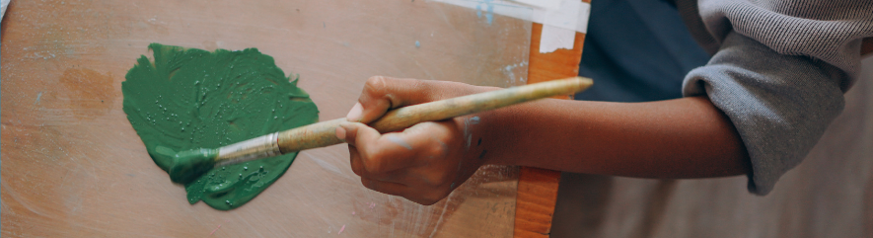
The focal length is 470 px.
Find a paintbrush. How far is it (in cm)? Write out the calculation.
Position in the image: (383, 124)
Edges: (170, 169), (590, 80)
Span in pixels = sqrt((590 - 170)^2 + (169 - 80)^2) = 429 px
Physical span: about 25.8 cm
Distance from the camera = focal length * physical span / span in pixels = 470 * 25.8 / 429 = 28.3 cm
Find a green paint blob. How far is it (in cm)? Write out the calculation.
Position in the image: (214, 115)
Edges: (121, 83), (295, 154)
Span in pixels = sqrt((295 - 121)^2 + (154 - 83)^2) = 188 px
Physical span: about 14.8 cm
Distance from the camera = focal length * physical span / span in pixels = 470 * 14.8 / 188 = 37.0 cm
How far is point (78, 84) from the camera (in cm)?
37.0
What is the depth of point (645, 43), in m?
0.473
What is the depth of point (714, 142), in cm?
34.3
